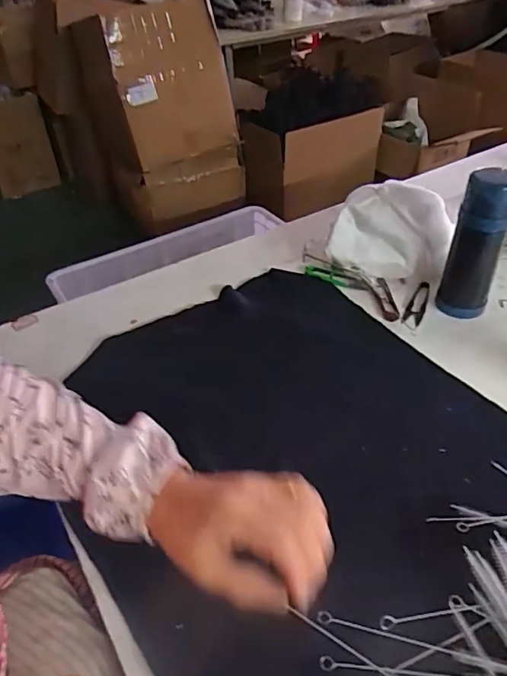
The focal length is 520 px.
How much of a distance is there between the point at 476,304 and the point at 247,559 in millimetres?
534

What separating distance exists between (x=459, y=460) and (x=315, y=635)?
0.237 metres

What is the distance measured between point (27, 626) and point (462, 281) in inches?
25.25

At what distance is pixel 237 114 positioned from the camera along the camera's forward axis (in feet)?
6.474

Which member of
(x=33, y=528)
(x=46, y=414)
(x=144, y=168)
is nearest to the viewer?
(x=46, y=414)

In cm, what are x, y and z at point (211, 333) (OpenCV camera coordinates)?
(-5.8, -0.7, 70.5)

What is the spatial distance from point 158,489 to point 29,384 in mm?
141

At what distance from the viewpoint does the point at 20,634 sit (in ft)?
1.517

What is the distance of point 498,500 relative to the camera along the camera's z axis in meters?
0.514

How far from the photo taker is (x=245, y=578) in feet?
1.072

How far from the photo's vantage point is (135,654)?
427 millimetres

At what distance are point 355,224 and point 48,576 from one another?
1.954ft

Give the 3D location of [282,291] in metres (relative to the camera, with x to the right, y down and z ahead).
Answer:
(0.045, -0.071, 0.791)

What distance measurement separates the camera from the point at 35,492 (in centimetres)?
41.8

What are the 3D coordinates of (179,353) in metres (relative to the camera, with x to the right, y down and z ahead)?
(-0.099, 0.021, 0.689)

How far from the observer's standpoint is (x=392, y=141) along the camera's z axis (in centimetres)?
225.7

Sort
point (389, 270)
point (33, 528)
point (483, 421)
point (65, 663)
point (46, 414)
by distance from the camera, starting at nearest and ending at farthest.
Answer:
point (46, 414), point (65, 663), point (483, 421), point (389, 270), point (33, 528)

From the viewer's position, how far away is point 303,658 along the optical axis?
0.418m

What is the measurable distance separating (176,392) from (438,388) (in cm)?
32.3

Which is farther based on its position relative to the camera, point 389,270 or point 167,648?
point 389,270

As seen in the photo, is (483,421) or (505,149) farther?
(505,149)

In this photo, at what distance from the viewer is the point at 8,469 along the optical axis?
0.404 meters

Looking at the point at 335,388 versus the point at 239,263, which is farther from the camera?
the point at 239,263
